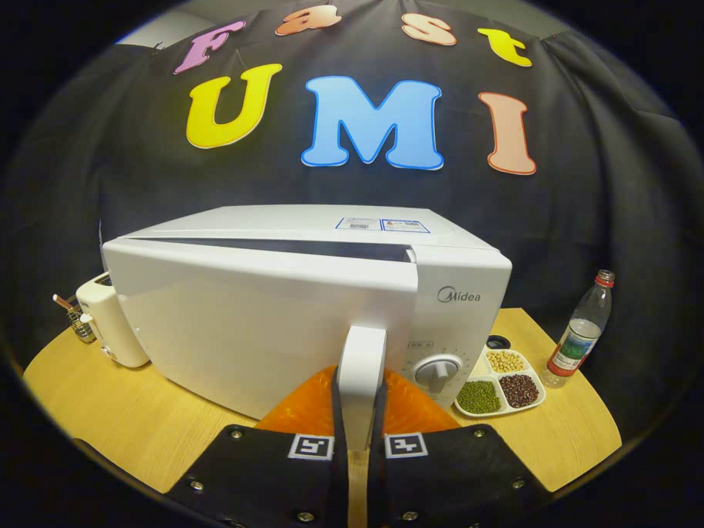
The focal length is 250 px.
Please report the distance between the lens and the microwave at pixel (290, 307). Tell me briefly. Maybe 14.4 cm.
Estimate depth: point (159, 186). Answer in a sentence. The camera is 57.1 cm from point (159, 186).
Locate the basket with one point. I don't see the basket anywhere in the frame.
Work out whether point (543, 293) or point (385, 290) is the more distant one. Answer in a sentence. Point (543, 293) is the more distant one.
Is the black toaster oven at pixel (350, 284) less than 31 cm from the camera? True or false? I'd need a view that shows the black toaster oven, and this one doesn't.
